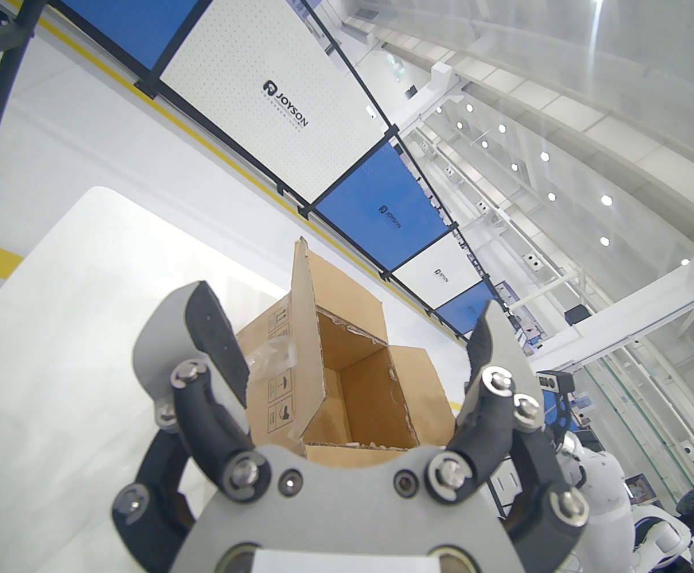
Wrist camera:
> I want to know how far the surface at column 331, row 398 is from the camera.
63 centimeters
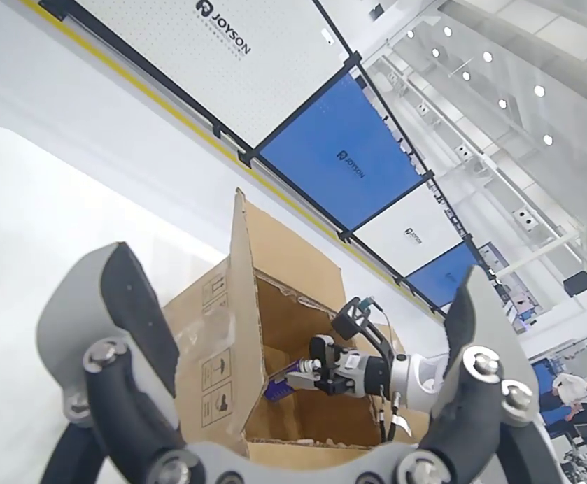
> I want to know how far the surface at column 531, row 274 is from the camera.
578 centimeters
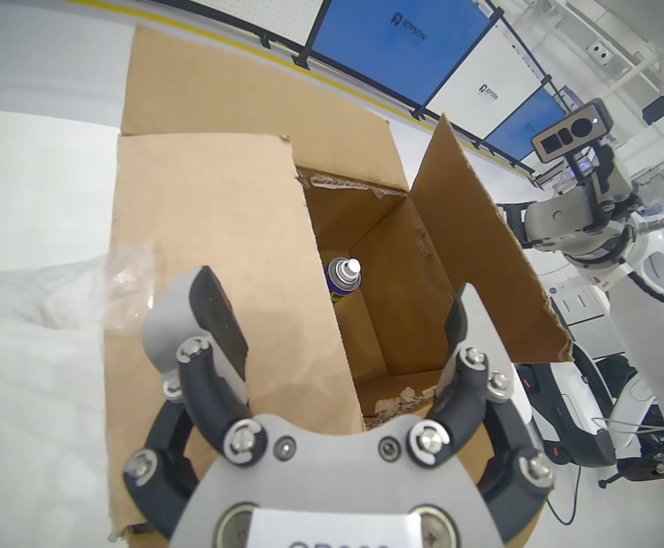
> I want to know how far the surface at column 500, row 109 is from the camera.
281 centimeters
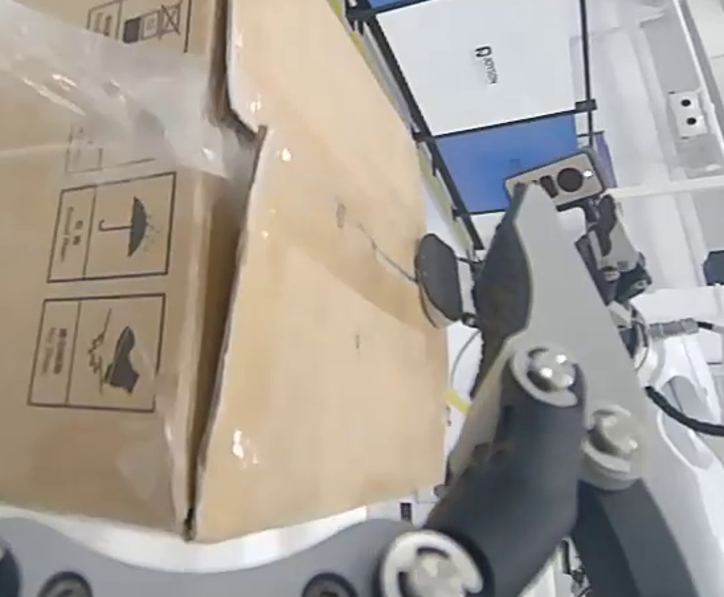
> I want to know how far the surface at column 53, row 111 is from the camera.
21 centimeters
